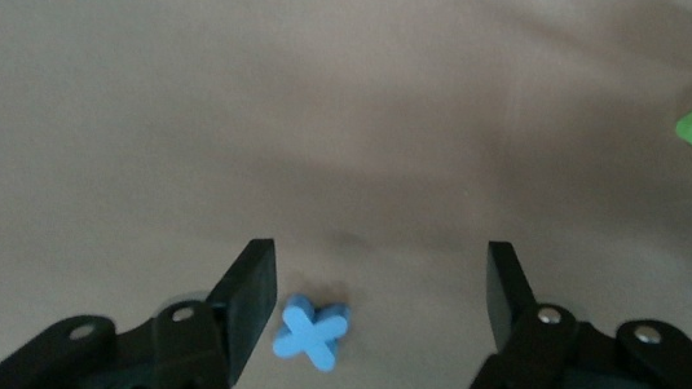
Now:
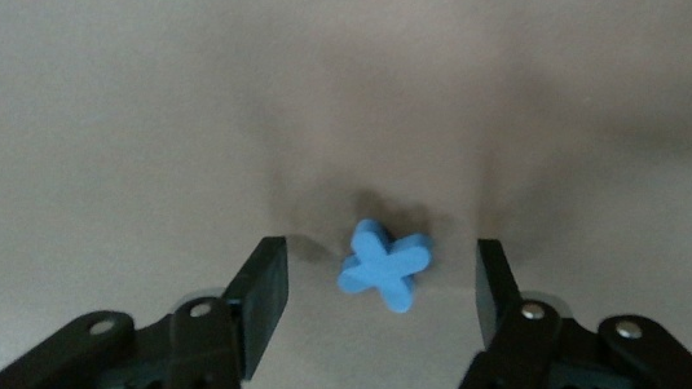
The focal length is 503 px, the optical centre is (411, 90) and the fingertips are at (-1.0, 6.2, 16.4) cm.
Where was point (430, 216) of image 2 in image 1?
[347, 289]
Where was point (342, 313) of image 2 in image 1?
[277, 373]
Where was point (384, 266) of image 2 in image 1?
[311, 333]
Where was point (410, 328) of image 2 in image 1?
[335, 383]
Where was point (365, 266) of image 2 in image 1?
[295, 334]
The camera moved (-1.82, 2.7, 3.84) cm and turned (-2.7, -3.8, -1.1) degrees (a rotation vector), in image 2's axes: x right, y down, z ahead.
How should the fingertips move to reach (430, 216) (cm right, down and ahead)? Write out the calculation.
Same point in image 1: (347, 289)
Lens distortion: small
Corrected for the turn = (347, 289) rotated by (2.7, 3.8, 1.1) degrees = (378, 260)
Disparity in x = 378 - 430 = -52 px
Pixels from centre = 378 - 411 = -33 px
Depth = (focal length * move right - pixels from centre * move ahead) / disparity = (503 * (-1.82) - (-33) * 3.84) / (-52) = (-915.46 - (-126.72)) / (-52) = -788.74 / (-52) = 15.2 cm
Right of the camera = (x - centre x) * depth / focal length = (430 - 411) * 15.2 / 503 = 0.6 cm
Down from the camera = (y - centre y) * depth / focal length = (216 - 90) * 15.2 / 503 = 3.8 cm
Offset = (right, down, depth) - fingertips = (0.6, 3.8, 15.2) - (-1.0, 6.2, 16.4) = (1.6, -2.4, -1.2) cm
Between the fingers? no
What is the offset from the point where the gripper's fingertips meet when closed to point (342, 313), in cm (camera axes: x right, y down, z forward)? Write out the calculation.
Same point in image 1: (277, 373)
Lens distortion: small
Corrected for the turn = (277, 373) rotated by (2.7, 3.8, 1.1) degrees = (310, 336)
Disparity in x = 310 - 342 = -32 px
Pixels from centre = 310 - 411 = -101 px
Depth = (focal length * move right - pixels from centre * move ahead) / disparity = (503 * (-1.82) - (-101) * 3.84) / (-32) = (-915.46 - (-387.84)) / (-32) = -527.62 / (-32) = 16.5 cm
Right of the camera = (x - centre x) * depth / focal length = (342 - 411) * 16.5 / 503 = -2.3 cm
Down from the camera = (y - centre y) * depth / focal length = (313 - 90) * 16.5 / 503 = 7.3 cm
Offset = (right, down, depth) - fingertips = (-2.3, 7.3, 16.5) - (-1.0, 6.2, 16.4) = (-1.3, 1.1, 0.1) cm
Between the fingers? maybe
